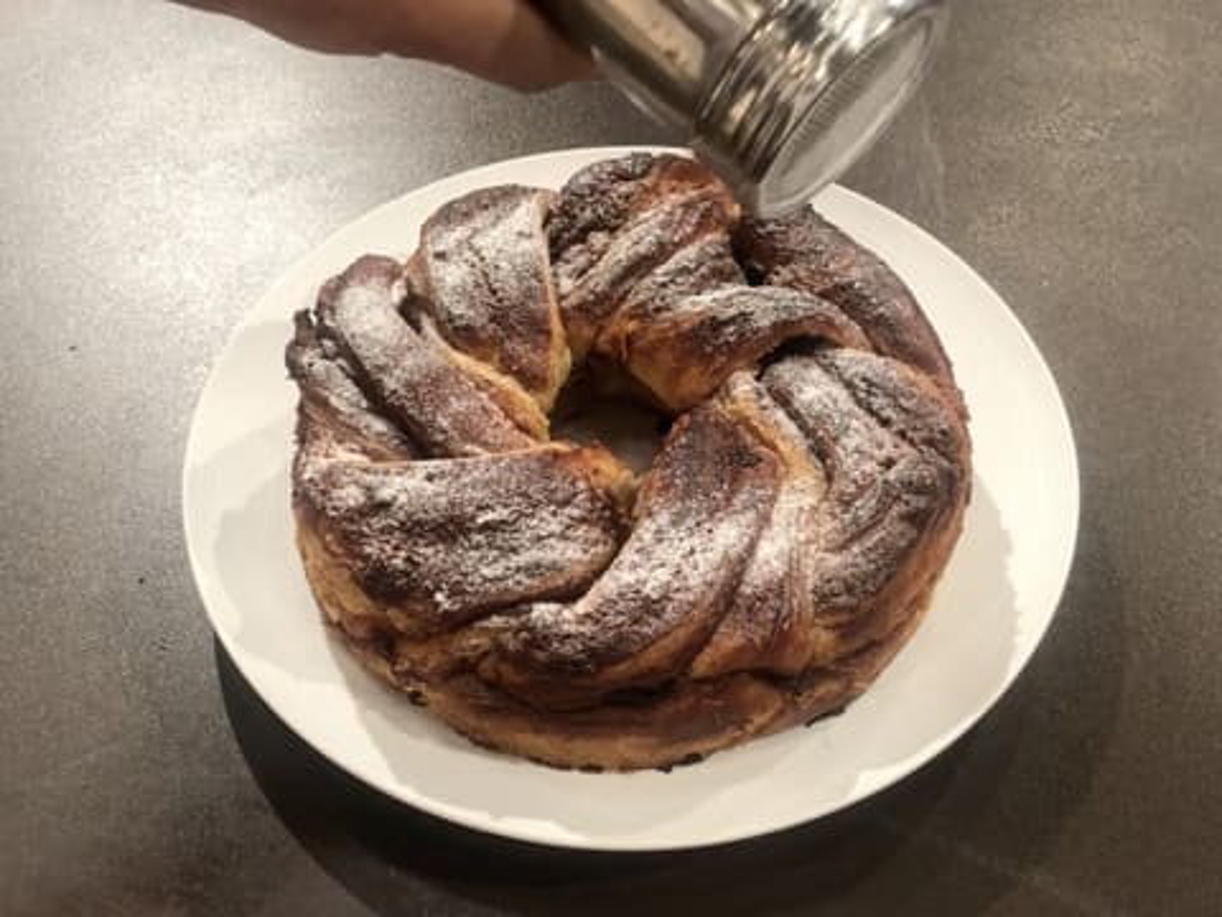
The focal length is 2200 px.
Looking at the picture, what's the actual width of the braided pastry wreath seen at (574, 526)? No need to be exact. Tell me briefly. About 22 cm across.
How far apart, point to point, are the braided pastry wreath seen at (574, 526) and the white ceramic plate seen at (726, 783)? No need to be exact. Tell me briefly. roughly 10 cm
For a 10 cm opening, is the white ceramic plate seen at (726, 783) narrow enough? no
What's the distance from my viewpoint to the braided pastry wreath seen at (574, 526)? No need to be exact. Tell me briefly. Close to 72 cm.
